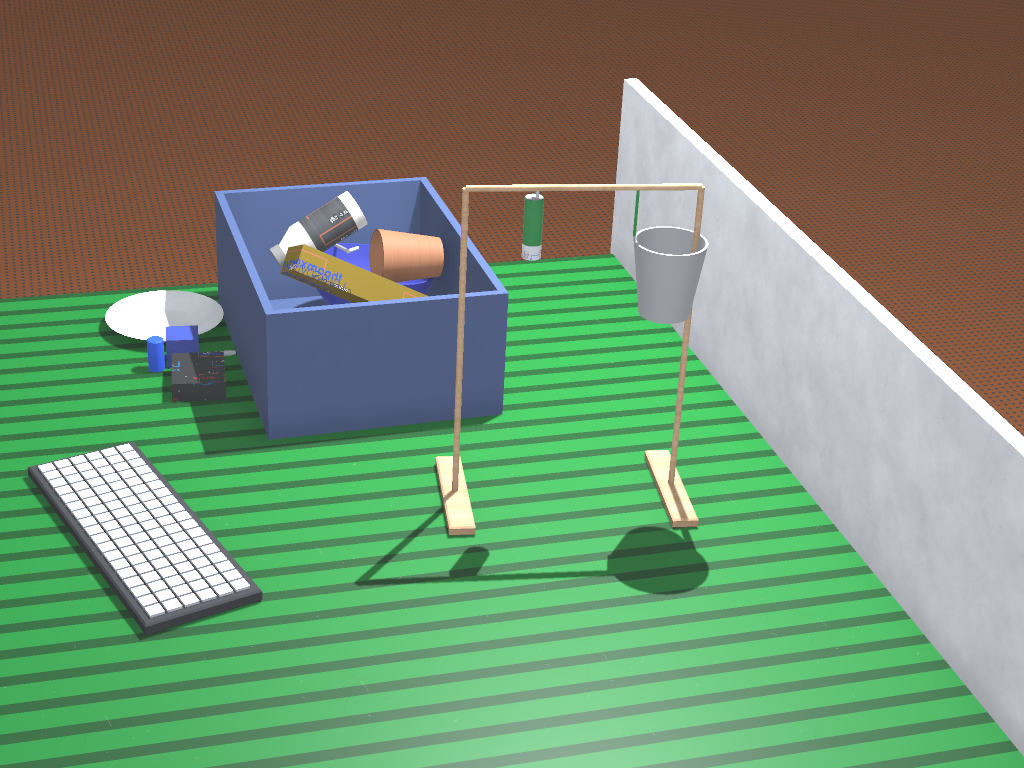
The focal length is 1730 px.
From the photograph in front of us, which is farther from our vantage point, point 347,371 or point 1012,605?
point 347,371

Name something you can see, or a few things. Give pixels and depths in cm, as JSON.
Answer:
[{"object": "battery", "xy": [532, 227], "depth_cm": 186.7}, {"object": "cylinder", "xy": [155, 354], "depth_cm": 225.4}]

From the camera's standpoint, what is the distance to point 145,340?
7.702ft

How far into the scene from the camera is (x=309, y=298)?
248.2 centimetres

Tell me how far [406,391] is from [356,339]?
0.10m

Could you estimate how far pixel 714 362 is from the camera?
7.617 ft

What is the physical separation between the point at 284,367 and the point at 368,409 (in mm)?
125

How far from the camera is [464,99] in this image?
5264 millimetres

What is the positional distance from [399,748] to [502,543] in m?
0.37

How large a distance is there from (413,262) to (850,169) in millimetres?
2821

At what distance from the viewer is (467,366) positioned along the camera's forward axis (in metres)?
2.16

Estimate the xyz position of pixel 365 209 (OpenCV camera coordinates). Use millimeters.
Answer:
(-207, -247, 2450)

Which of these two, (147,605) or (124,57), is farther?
(124,57)

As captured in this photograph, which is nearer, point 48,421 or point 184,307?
point 48,421

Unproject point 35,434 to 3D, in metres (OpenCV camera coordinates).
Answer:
(-0.580, 0.061, 2.111)

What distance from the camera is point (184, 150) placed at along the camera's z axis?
15.646 feet

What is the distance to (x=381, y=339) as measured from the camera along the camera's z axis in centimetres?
210.8

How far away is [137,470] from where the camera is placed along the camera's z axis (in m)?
2.02
